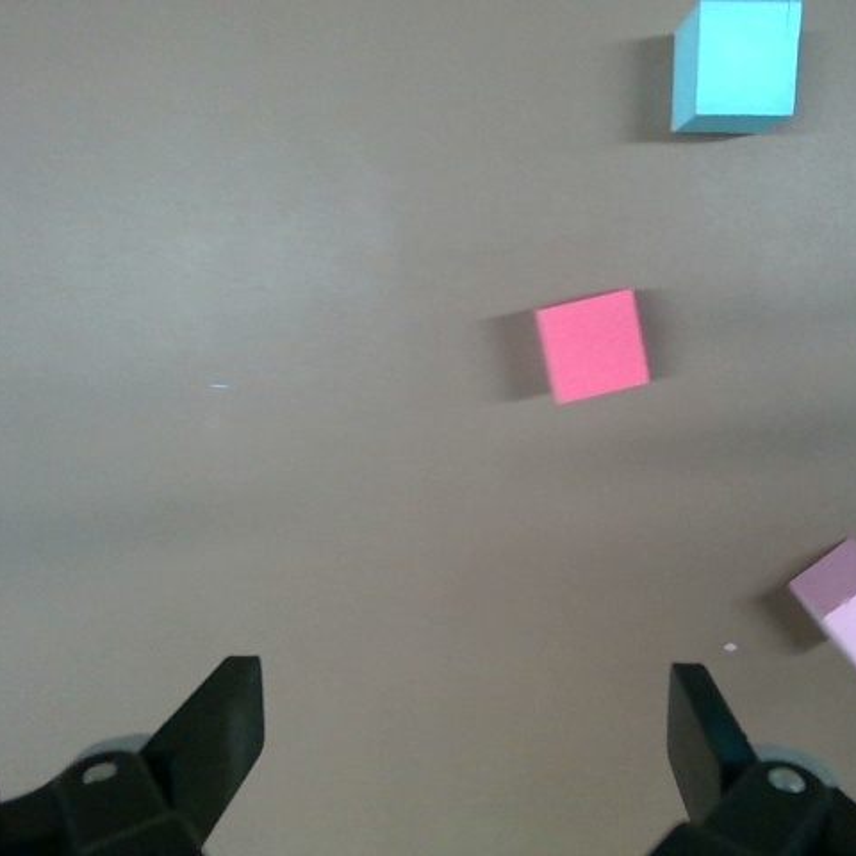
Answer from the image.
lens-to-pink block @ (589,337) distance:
43.0 cm
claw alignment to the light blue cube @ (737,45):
14.1 cm right, then 26.6 cm up
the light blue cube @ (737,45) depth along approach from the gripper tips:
25.6 cm
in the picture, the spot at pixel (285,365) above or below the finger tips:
above
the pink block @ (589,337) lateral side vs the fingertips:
right
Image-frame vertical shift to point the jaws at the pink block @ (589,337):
up
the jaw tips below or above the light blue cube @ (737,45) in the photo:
below
